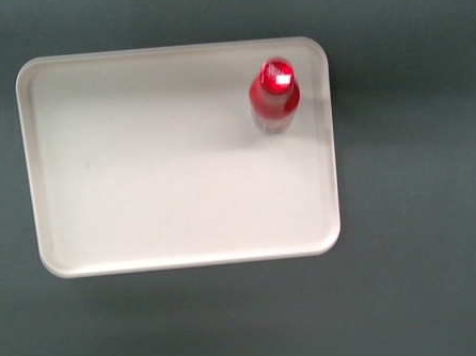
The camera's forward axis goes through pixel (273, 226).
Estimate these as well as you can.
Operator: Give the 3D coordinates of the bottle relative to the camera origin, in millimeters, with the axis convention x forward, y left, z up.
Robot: (352, -1, 117)
